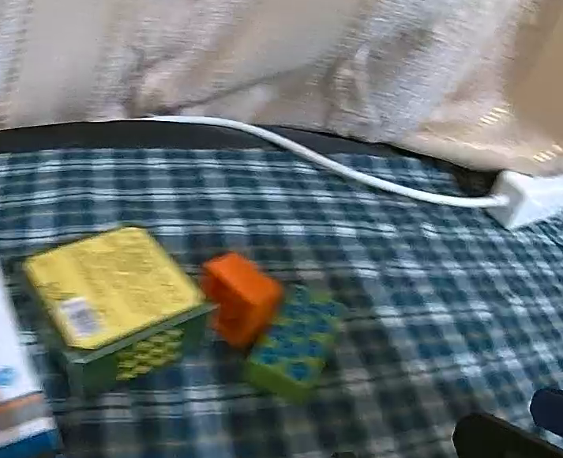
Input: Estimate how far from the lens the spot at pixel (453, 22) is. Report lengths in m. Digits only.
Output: 0.314
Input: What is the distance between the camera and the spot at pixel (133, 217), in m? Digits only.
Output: 0.285
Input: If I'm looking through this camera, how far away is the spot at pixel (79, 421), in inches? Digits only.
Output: 6.8
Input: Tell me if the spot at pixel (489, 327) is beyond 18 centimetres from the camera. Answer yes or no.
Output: yes
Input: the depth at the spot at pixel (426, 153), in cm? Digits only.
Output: 43.5
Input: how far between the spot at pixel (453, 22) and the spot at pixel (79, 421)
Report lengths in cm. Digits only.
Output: 33.9
